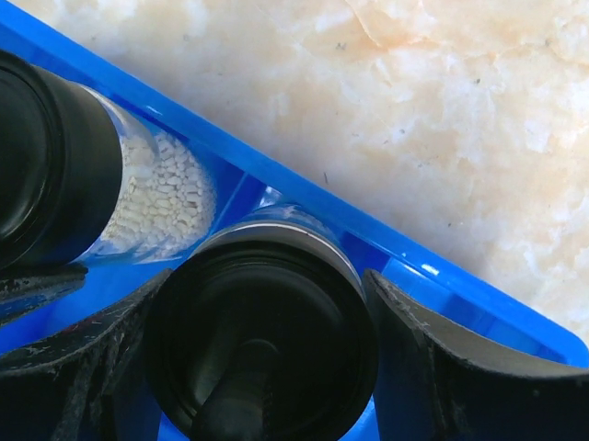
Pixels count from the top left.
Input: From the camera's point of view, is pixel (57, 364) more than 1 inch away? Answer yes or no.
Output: yes
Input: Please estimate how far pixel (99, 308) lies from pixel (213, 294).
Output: 8.0 inches
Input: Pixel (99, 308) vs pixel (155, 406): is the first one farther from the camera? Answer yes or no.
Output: yes
